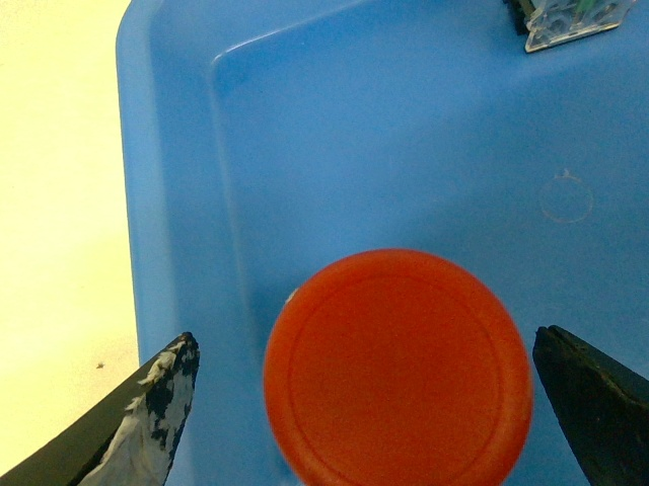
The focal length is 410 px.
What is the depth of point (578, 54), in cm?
14.1
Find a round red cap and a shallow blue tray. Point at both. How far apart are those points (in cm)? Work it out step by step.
Round red cap: at (398, 377), depth ≈ 6.0 cm
Shallow blue tray: at (302, 134), depth ≈ 15.3 cm
Difference in the image plane ≈ 6.6 cm
Depth difference = 15.3 − 6.0 = 9.3 cm
Straight-line distance = √(difference in the image plane² + depth difference²) = √(6.6² + 9.3²) = 11.4 cm
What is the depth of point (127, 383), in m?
0.078
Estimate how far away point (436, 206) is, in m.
0.136
